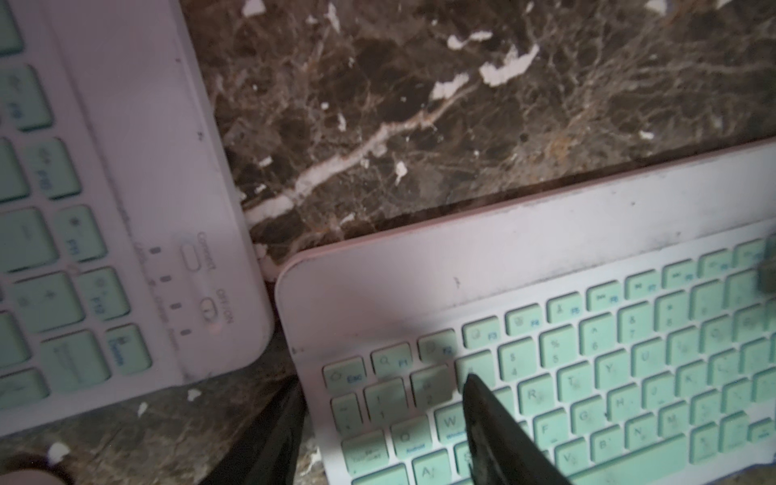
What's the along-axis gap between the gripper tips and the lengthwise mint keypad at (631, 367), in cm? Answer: approximately 1.0 centimeters
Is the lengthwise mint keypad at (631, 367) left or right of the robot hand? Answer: right
